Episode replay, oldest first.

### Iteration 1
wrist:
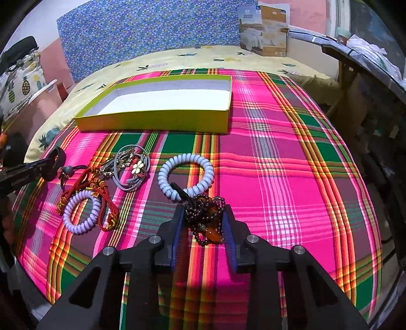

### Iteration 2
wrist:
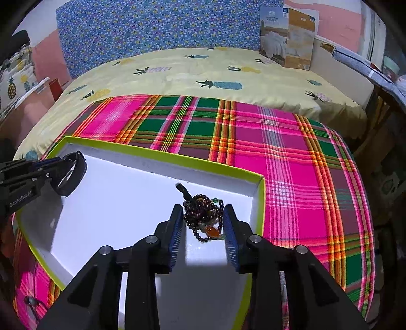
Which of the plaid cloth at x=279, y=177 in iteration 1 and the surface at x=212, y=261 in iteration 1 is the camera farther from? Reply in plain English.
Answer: It's the plaid cloth at x=279, y=177 in iteration 1.
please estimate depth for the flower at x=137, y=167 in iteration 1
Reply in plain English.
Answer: The flower at x=137, y=167 in iteration 1 sits about 5.8 inches away.

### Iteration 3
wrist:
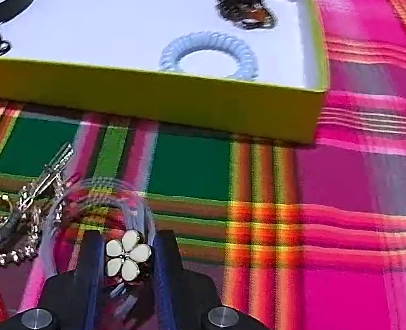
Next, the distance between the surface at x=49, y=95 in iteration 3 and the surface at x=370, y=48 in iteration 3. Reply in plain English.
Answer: My estimate is 8.2 inches.
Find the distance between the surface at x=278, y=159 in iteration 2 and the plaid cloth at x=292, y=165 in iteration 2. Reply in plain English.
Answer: I get 0.8 inches.
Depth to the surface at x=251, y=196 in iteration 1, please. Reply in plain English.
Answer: Approximately 5.3 inches.
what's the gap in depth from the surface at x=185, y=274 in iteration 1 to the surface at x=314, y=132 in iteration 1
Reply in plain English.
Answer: About 4.0 inches.
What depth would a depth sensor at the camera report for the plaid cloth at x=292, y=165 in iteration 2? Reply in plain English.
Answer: Its depth is about 6.8 inches.
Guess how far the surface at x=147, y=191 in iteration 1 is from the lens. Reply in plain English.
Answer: It's 5.7 inches away.
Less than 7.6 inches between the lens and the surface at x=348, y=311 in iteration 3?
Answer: yes
